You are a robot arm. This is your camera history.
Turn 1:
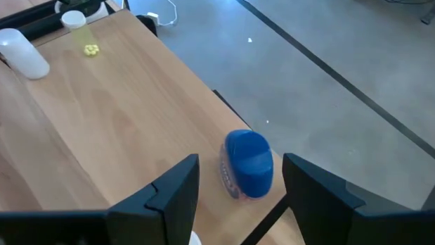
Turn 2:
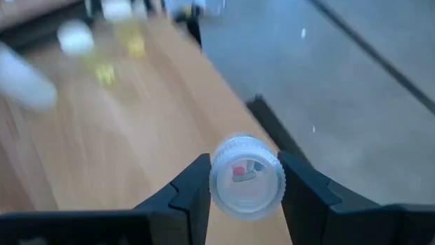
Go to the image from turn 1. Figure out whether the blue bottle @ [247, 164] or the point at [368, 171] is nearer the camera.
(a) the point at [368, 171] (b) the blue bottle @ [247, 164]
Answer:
b
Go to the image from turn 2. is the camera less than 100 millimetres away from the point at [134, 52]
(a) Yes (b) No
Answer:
b
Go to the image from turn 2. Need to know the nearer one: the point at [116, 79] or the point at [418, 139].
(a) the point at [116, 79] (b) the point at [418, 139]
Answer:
a
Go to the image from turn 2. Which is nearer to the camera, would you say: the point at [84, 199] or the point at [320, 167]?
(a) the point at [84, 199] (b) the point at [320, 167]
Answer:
a
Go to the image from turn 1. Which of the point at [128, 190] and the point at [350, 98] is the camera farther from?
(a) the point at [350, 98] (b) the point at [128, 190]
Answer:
a
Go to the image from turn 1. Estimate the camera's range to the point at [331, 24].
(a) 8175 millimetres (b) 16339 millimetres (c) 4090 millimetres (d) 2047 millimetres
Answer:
d
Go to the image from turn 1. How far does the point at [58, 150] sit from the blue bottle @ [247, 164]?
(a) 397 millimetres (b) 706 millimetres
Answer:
a
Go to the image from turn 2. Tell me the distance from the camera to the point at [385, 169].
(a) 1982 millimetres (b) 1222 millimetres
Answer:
b
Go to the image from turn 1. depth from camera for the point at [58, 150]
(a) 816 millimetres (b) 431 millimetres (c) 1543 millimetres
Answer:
b
